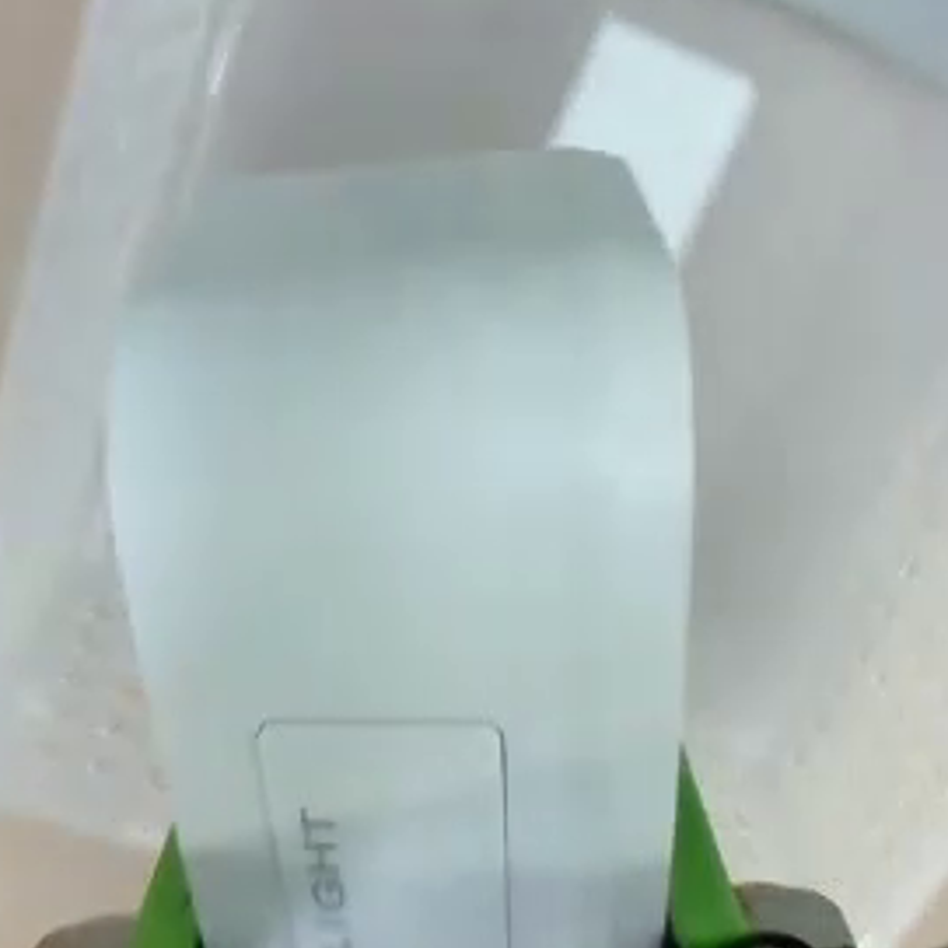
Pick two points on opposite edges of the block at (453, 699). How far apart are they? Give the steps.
Real size ≈ 4.6 cm
Opposite edges: (148, 699), (683, 699)
Size in pixels = 683 - 148 = 535 px
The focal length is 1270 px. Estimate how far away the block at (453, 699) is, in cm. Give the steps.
Depth = focal length * real size / size in pixels = 1270 * 4.6 / 535 = 10.9 cm
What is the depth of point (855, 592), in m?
0.30
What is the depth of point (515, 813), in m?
0.11
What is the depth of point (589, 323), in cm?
9.5
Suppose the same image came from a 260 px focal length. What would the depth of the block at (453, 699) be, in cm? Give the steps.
Depth = focal length * real size / size in pixels = 260 * 4.6 / 535 = 2.2 cm
